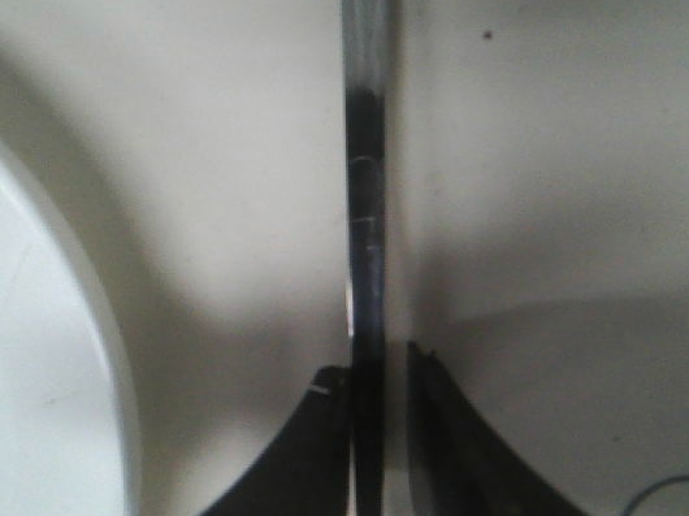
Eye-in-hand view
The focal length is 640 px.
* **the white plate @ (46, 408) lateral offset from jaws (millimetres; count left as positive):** 67
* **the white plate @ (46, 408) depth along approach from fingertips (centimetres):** 1
